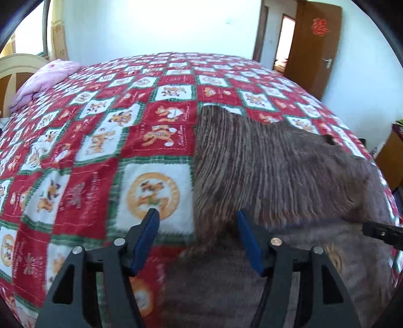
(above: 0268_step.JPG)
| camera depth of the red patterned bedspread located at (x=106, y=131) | 210 millimeters |
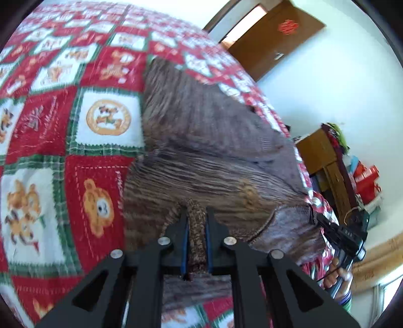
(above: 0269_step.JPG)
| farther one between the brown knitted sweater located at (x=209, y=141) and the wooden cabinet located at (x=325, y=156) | The wooden cabinet |
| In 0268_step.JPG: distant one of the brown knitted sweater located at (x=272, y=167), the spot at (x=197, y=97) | The spot at (x=197, y=97) |
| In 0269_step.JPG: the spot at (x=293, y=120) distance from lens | 1665 millimeters |
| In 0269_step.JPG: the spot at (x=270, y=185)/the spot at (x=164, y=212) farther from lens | The spot at (x=270, y=185) |
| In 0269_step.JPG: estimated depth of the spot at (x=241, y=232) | 170 millimeters |
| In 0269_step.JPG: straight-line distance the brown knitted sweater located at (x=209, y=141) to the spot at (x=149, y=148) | 84 millimeters |
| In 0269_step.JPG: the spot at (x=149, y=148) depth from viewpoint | 140 millimeters |
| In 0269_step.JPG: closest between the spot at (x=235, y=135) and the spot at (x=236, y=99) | The spot at (x=235, y=135) |
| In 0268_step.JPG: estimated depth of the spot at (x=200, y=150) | 168 millimeters |
